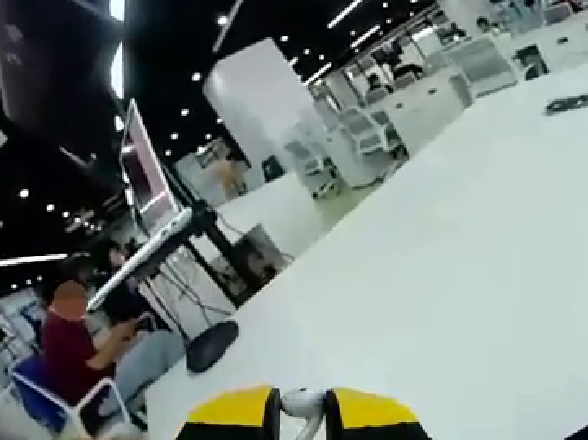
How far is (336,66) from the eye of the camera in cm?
486.2

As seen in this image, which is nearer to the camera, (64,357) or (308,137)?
(64,357)

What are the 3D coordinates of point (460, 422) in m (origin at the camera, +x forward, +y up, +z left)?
(0.164, -0.121, -0.101)

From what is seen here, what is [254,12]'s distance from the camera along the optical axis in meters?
3.864

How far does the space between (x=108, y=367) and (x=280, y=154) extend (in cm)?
354.5

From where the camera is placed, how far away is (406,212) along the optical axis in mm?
523

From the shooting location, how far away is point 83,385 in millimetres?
1291

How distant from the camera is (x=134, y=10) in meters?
2.561

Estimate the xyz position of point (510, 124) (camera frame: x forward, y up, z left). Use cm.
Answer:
(56.9, 19.7, -42.7)

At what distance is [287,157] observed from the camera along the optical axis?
14.645 ft

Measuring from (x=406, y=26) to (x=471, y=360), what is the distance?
5.295 meters

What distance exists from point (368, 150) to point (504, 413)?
334.1 centimetres

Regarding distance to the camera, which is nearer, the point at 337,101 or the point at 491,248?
the point at 491,248

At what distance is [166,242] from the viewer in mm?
605

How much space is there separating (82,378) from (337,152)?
326.6 cm

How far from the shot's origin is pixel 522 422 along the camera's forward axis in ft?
0.444

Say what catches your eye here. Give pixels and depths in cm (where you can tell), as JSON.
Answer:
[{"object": "desk", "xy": [484, 245], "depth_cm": 31.3}, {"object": "monitor", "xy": [145, 165], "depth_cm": 65.9}, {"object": "white cable", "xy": [302, 403]}]

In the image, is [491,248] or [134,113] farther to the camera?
[134,113]
